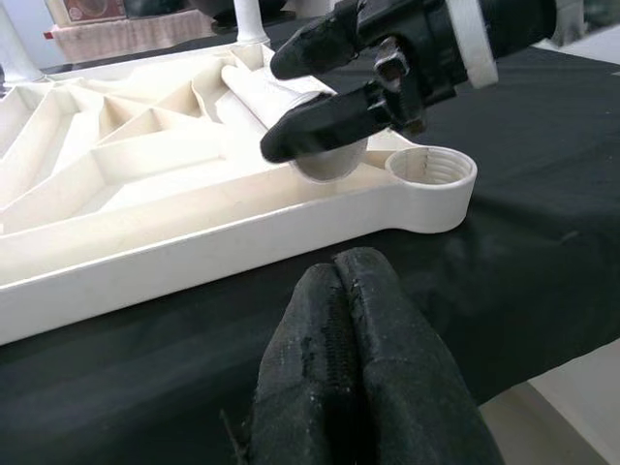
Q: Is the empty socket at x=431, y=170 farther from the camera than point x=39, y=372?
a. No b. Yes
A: b. Yes
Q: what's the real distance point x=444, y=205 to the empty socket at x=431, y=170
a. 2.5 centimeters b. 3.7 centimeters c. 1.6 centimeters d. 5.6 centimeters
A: b. 3.7 centimeters
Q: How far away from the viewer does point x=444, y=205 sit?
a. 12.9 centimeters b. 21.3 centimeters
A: b. 21.3 centimeters
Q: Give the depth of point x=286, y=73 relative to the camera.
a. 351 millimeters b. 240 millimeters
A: b. 240 millimeters
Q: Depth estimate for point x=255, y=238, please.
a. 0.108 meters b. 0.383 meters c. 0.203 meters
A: c. 0.203 meters
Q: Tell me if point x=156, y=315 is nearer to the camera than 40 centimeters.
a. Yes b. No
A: a. Yes
